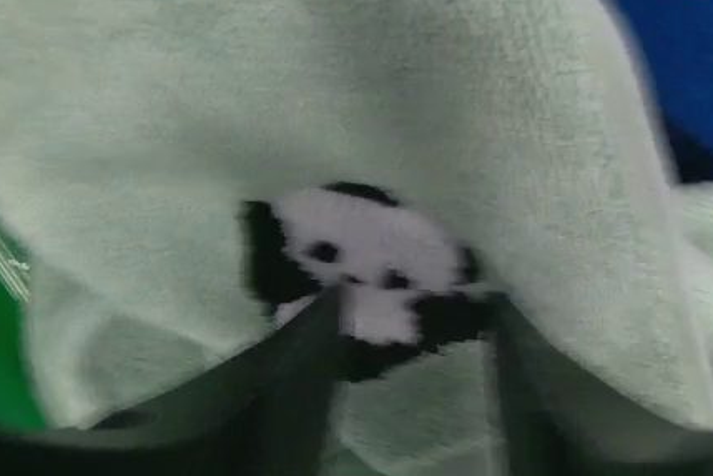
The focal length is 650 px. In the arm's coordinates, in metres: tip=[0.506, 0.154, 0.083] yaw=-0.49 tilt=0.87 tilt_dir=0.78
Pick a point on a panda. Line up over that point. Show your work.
Panda: pixel (416, 298)
Going straight down, the gripper lands at: (415, 304)
Offset right in the image ≈ -0.004 m
Offset up in the image ≈ 0.003 m
Image right, in the arm's axes = (cos(yaw), sin(yaw)) = (cos(-0.49), sin(-0.49)) = (0.882, -0.471)
Image up, in the arm's axes = (-sin(yaw), cos(yaw)) = (0.471, 0.882)
Move = offset right · image right + offset up · image up = -0.004 · (0.882, -0.471) + 0.003 · (0.471, 0.882) = (-0.002, 0.005) m
Target = tip + move = (0.506, 0.154) + (-0.002, 0.005) = (0.504, 0.159) m
Length of the move = √((-0.002)² + 0.005²) = 0.005 m
Lined up already (within 0.02 m)? 0.005 < 0.02, so yes
